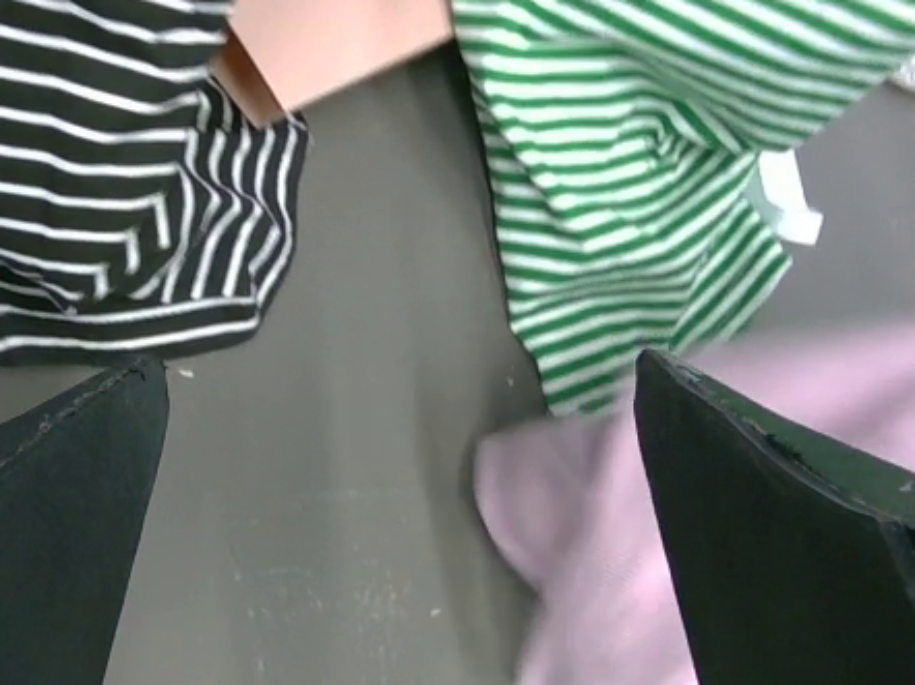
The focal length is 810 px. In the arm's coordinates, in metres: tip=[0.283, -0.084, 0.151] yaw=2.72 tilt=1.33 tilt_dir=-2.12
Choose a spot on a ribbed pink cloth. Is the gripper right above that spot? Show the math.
Ribbed pink cloth: pixel (617, 681)
Where the gripper would land: (209, 481)
Offset right in the image ≈ 0.134 m
Offset up in the image ≈ -0.058 m
Image right, in the arm's axes = (cos(yaw), sin(yaw)) = (cos(2.72), sin(2.72)) = (-0.912, 0.409)
Image up, in the arm's axes = (-sin(yaw), cos(yaw)) = (-0.409, -0.912)
Move = offset right × image right + offset up × image up = 0.134 × (-0.912, 0.409) + (-0.058) × (-0.409, -0.912) = (-0.098, 0.108) m
Goal = tip + move = (0.283, -0.084) + (-0.098, 0.108) = (0.185, 0.024) m
Length of the move = √((-0.098)² + 0.108²) = 0.146 m
Lined up (within 0.02 m)? 0.146 ≥ 0.02, so no
